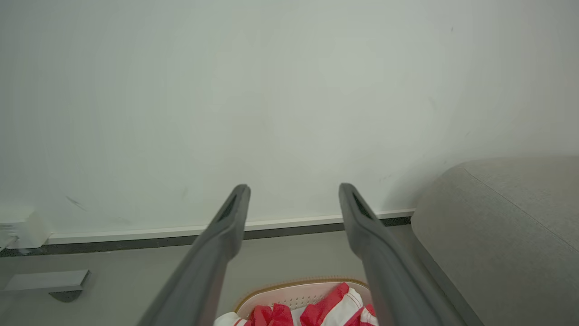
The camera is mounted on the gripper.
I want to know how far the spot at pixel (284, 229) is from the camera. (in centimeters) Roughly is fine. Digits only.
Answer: 70
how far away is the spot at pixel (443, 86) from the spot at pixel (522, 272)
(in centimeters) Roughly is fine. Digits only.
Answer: 43
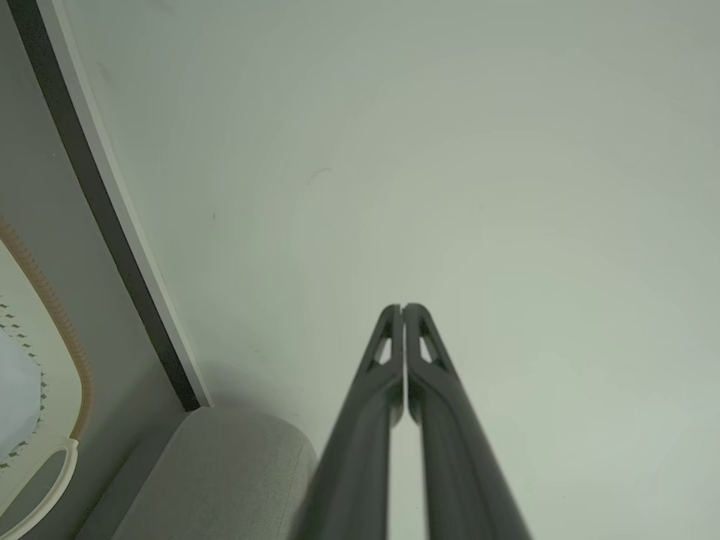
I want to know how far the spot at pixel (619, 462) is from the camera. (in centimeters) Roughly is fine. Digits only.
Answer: 80
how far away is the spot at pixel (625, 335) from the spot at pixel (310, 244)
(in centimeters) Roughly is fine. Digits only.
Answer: 59
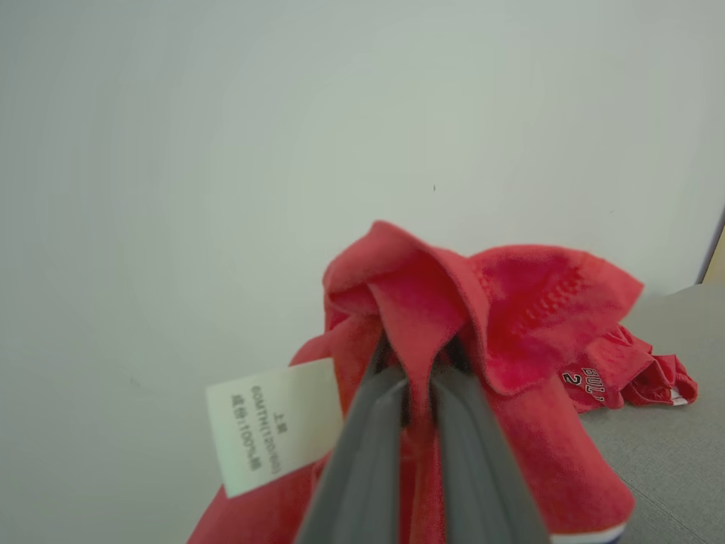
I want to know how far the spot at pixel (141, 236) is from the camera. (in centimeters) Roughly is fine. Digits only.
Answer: 41
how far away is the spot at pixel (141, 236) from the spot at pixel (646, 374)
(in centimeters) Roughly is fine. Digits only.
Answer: 63
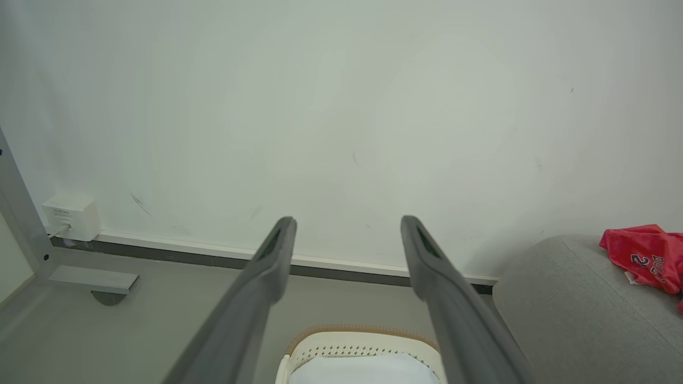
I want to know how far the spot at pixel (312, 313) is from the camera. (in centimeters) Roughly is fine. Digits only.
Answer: 64
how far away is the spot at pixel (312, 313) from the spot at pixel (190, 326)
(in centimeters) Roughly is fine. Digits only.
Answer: 27
